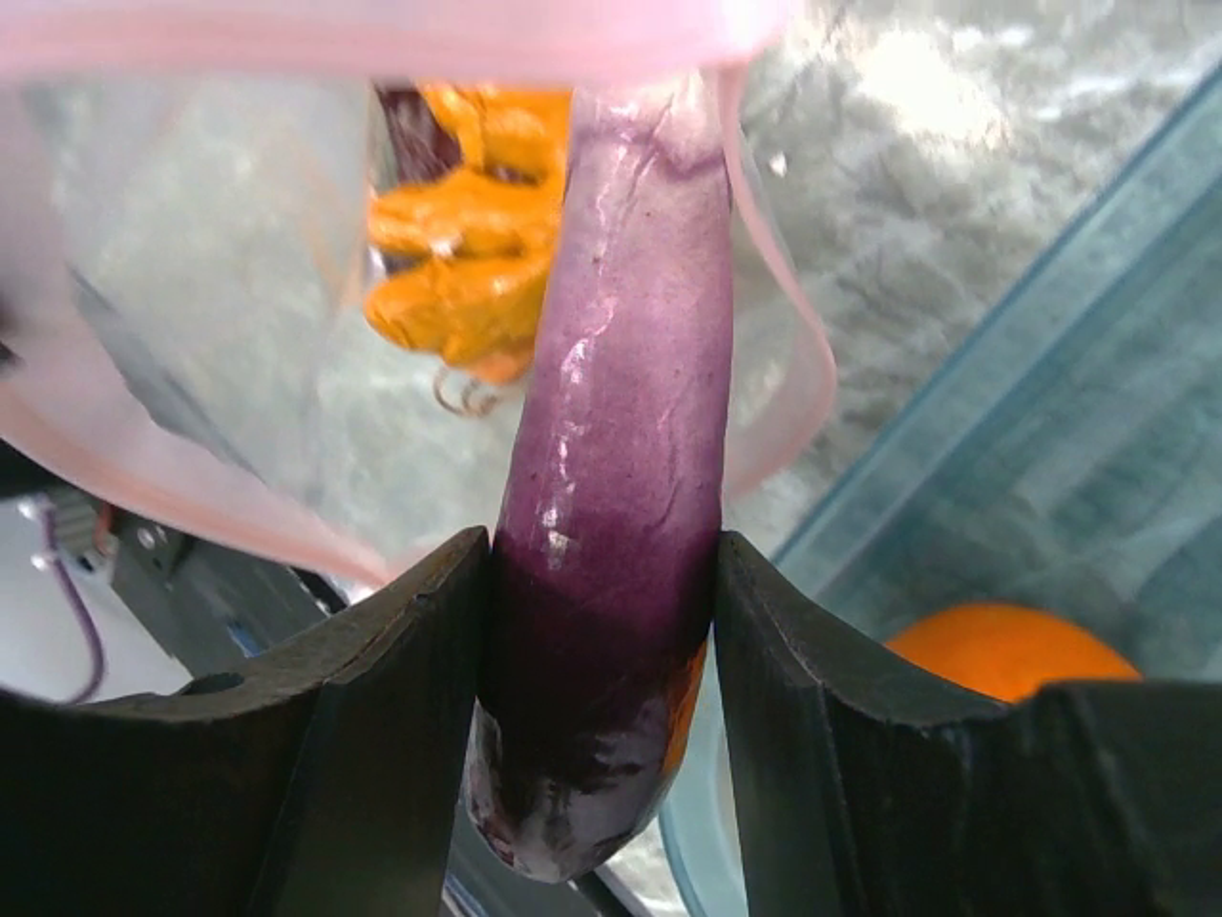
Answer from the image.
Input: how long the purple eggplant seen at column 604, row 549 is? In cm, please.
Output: 13.6 cm
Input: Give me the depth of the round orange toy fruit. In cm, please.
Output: 17.7 cm
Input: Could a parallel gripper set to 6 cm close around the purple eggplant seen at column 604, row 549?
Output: yes
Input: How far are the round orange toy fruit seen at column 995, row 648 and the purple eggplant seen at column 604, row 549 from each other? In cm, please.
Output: 11.0 cm
